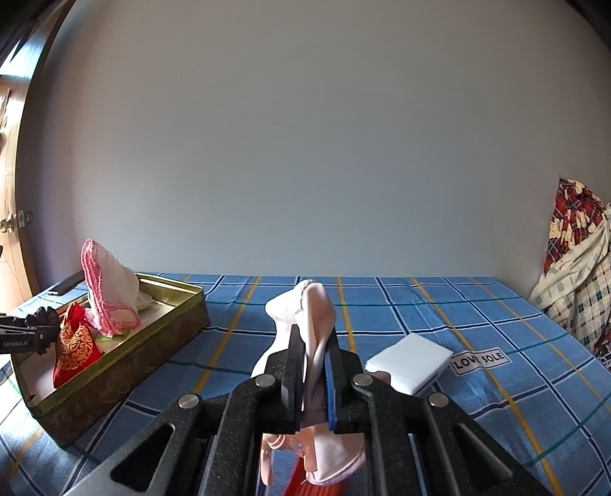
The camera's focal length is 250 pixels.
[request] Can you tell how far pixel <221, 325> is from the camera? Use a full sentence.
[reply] The camera sees pixel <221, 325> at a depth of 315 mm.
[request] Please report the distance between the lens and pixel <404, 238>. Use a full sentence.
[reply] The z-distance from the camera to pixel <404, 238> is 469 mm.
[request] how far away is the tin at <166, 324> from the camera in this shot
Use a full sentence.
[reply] The depth of the tin at <166, 324> is 236 mm.
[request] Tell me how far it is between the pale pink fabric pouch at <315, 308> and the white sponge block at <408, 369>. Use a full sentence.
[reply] The vector from the pale pink fabric pouch at <315, 308> to the white sponge block at <408, 369> has a length of 152 mm.
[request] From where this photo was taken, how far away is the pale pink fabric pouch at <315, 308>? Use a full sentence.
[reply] The picture puts the pale pink fabric pouch at <315, 308> at a depth of 105 mm.
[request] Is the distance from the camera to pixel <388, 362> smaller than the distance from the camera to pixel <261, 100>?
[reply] yes
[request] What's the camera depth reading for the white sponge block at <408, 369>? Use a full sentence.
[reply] Measured from the camera, the white sponge block at <408, 369> is 193 mm away.
